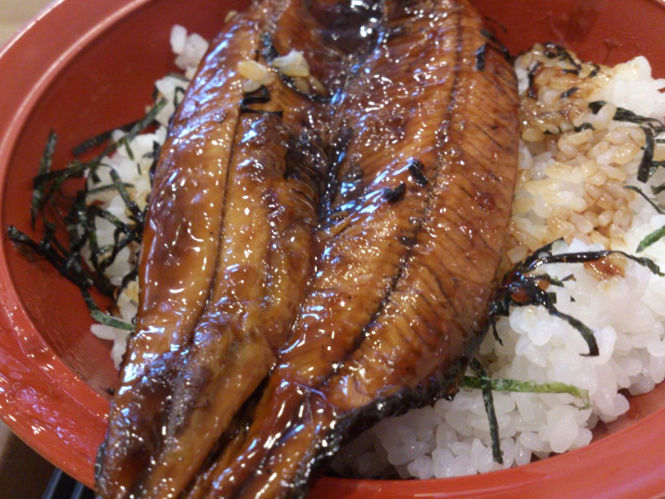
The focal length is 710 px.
Less than 0.088m from the camera: is that where the green seaweed strip at (x=527, y=386) is? (yes/no)
no

So how far away from us is the point at (x=574, y=407) in this picture, in m?
about 0.169m

What's the spatial distance between the green seaweed strip at (x=527, y=386) and the point at (x=256, y=150), in m?
about 0.088m

Find the depth of the point at (x=480, y=301). (in m)
about 0.164m

I want to know how far the point at (x=256, y=150) is from the camera. (in m)
about 0.181m

